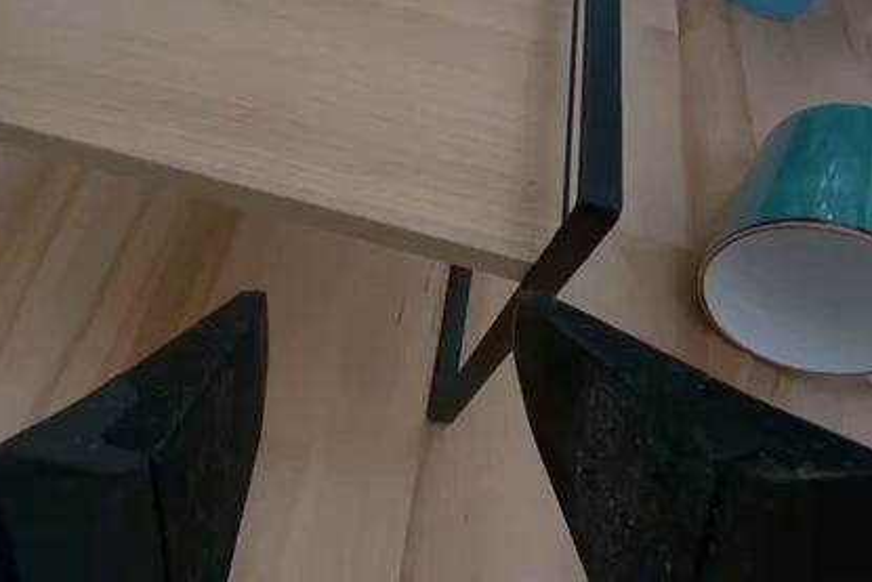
Drag the ribbed teal ceramic mug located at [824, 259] horizontally toward the nearest side edge of the frame. Which of its sides is at the front, left or right?
Answer: Right
Seen from the camera, to align the gripper with the ribbed teal ceramic mug, should I move the ribbed teal ceramic mug right or left?
Answer: Left
